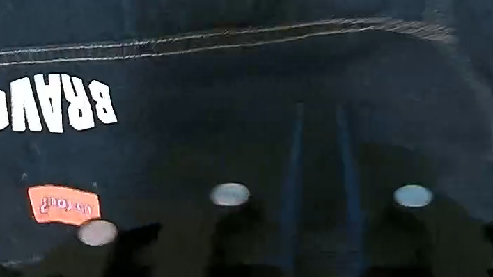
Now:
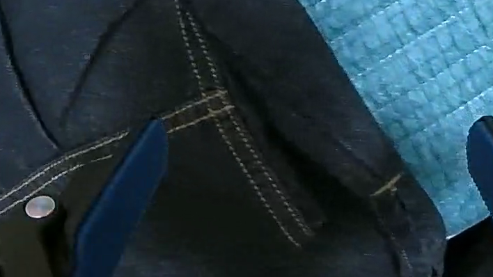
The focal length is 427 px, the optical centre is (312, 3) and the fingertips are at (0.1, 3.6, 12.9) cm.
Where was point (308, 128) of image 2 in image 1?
out of view
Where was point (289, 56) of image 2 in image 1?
out of view
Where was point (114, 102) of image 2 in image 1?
[344, 1]
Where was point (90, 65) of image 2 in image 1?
out of view
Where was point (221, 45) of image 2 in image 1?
out of view
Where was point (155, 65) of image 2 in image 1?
out of view
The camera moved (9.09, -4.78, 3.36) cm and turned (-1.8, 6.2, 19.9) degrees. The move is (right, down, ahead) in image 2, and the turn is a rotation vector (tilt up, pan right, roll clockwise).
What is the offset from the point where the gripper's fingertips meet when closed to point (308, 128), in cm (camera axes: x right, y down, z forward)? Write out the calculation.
Match in image 1: out of view, so can't triangulate
Estimated depth: about 17.4 cm
Right of the camera: about -0.2 cm
Down from the camera: about 5.3 cm
Offset = (right, down, depth) - fingertips = (-0.2, 5.3, 17.4) - (0.1, 3.6, 12.9) = (-0.3, 1.7, 4.5) cm
Between the fingers? no
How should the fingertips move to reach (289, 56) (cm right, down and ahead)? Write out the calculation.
Match in image 1: out of view, so can't triangulate
Estimated depth: about 18.2 cm
Right of the camera = (x - centre x) * depth / focal length = (289 - 312) * 18.2 / 427 = -1.0 cm
Down from the camera = (y - centre y) * depth / focal length = (56 - 3) * 18.2 / 427 = 2.3 cm
Offset = (right, down, depth) - fingertips = (-1.0, 2.3, 18.2) - (0.1, 3.6, 12.9) = (-1.1, -1.3, 5.3) cm
Between the fingers? no
